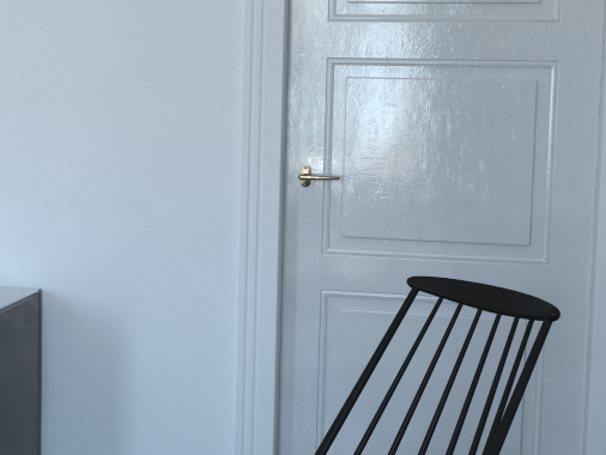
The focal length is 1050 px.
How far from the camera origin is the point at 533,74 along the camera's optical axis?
10.4 ft

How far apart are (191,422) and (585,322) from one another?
125cm

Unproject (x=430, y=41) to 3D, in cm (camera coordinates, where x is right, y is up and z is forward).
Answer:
(38, 56, 318)

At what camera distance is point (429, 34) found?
3.18 m

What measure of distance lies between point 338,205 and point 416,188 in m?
0.24

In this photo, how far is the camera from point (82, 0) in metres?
3.25

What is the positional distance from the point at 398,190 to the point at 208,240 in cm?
60

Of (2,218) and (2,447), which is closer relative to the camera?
(2,218)

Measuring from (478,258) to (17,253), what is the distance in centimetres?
146

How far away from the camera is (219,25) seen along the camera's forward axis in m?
3.20

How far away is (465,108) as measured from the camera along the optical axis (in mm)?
3188

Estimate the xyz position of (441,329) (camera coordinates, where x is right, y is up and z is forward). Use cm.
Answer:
(42, -31, 328)

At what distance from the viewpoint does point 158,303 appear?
10.9 ft

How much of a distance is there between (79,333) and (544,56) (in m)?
1.68

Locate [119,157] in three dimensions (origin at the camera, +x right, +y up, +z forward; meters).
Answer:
(-0.58, 0.22, 3.30)

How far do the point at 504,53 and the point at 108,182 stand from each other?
128cm

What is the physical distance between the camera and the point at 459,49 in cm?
317

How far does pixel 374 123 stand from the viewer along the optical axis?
3.23m

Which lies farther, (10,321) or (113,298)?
(10,321)

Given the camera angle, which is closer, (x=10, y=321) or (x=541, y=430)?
(x=541, y=430)

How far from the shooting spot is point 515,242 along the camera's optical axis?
3215mm
